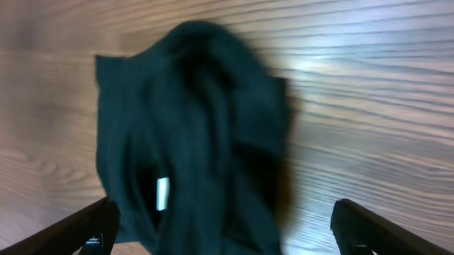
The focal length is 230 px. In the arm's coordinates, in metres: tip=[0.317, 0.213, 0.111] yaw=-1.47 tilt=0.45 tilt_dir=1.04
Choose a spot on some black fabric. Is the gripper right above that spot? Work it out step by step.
Black fabric: pixel (193, 117)
Where the gripper would land: (272, 146)
Error right in the image ≈ -0.065 m
Error up in the image ≈ 0.025 m
Image right, in the arm's axes = (cos(yaw), sin(yaw)) = (cos(-1.47), sin(-1.47)) = (0.101, -0.995)
Image up, in the arm's axes = (-sin(yaw), cos(yaw)) = (0.995, 0.101)
Move = error right · image right + error up · image up = -0.065 · (0.101, -0.995) + 0.025 · (0.995, 0.101) = (0.018, 0.067) m
New position = tip + move = (0.317, 0.213) + (0.018, 0.067) = (0.335, 0.280) m
Length of the move = √(0.018² + 0.067²) = 0.069 m
Lined up (within 0.02 m)? 0.069 ≥ 0.02, so no
